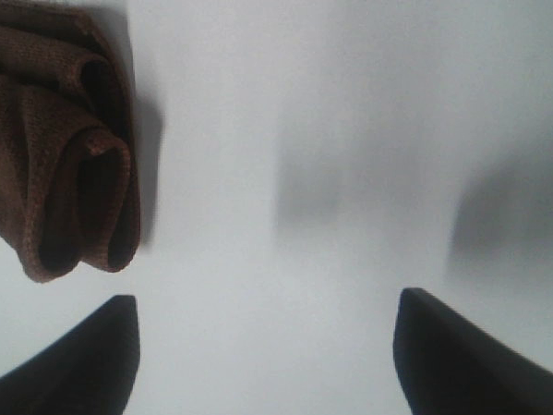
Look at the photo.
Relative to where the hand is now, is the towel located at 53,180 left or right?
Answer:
Pretty sure it's left.
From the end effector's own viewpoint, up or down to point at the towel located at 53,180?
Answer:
Up, toward the towel located at 53,180.
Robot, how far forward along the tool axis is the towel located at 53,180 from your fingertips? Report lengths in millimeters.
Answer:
Approximately 47 millimeters.
